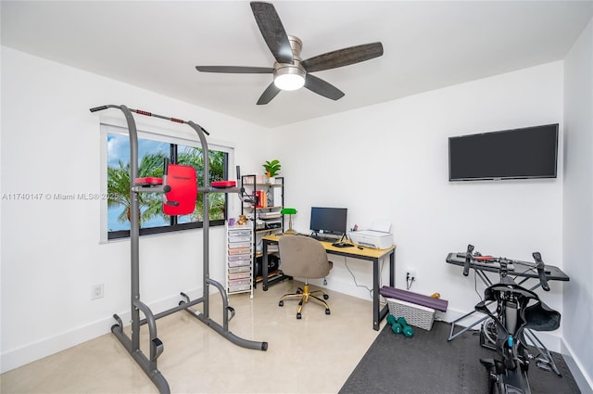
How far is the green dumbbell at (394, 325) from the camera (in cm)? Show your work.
Edges: (388, 314), (399, 333)
True size ≈ 21.6 cm
Size in the image = sqrt((399 - 388)^2 + (333 - 314)^2) = 22 px
Focal length ≈ 240 px
Depth = focal length * true size / size in the image = 240 * 21.6 / 22 = 235.6 cm
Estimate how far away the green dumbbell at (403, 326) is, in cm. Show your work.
Edges: (391, 328), (412, 328)
True size ≈ 20.4 cm
Size in the image = 412 - 391 = 21 px
Depth = focal length * true size / size in the image = 240 * 20.4 / 21 = 233.1 cm
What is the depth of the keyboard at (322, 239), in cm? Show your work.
Edges: (310, 236), (338, 239)
True size ≈ 37.1 cm
Size in the image = sqrt((338 - 310)^2 + (239 - 236)^2) = 28 px
Depth = focal length * true size / size in the image = 240 * 37.1 / 28 = 318.0 cm
